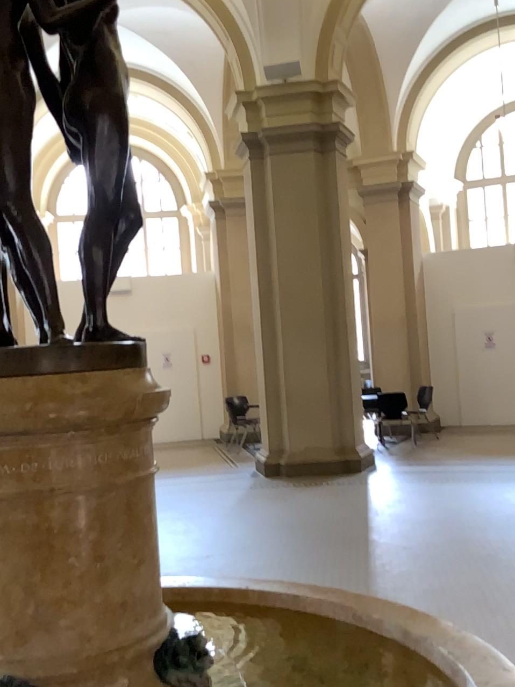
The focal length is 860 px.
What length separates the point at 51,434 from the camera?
5.25 feet

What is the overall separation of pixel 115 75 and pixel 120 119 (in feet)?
0.29

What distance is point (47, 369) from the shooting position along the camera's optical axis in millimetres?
1618

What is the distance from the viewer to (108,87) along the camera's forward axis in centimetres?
177

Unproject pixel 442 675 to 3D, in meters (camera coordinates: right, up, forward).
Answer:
(0.42, -0.76, 1.96)

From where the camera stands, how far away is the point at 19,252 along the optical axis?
5.60 feet

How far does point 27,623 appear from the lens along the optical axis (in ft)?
5.25

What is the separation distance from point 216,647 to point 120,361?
68 cm

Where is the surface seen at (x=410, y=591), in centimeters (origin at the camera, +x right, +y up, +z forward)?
(82, -133, 461)

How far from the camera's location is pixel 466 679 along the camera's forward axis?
1.81m

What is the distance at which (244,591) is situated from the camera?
255 cm

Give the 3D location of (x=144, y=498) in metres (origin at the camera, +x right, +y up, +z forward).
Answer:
(-0.23, -0.32, 1.77)

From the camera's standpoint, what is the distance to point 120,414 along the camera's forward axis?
168 cm

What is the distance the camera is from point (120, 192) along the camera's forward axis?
1.82 m
